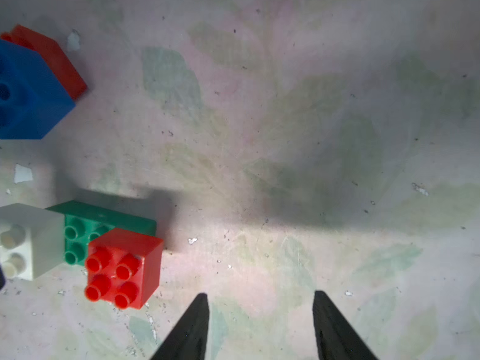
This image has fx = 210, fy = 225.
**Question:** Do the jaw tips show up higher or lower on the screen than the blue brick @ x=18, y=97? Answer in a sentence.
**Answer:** The jaw tips are lower in the picture.

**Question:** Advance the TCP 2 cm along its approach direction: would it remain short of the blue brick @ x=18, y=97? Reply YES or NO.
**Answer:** YES

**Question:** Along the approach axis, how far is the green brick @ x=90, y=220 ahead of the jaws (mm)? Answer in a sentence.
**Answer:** Ignoring sideways offset, the green brick @ x=90, y=220 is ahead of the fingertips along the gripper's axis by 41 mm.

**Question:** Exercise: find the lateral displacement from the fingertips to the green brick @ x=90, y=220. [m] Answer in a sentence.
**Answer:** I need to move sideways to line up with the green brick @ x=90, y=220, and the move is 0.104 m left.

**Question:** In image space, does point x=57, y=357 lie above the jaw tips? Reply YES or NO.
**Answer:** NO.

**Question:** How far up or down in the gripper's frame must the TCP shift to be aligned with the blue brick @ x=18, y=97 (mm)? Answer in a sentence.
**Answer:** The TCP, moving up or down in the end effector's frame to center on the blue brick @ x=18, y=97, needs to go 77 mm up.

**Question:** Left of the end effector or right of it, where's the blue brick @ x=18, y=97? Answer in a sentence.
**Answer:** To center on the blue brick @ x=18, y=97, the arm must translate left.

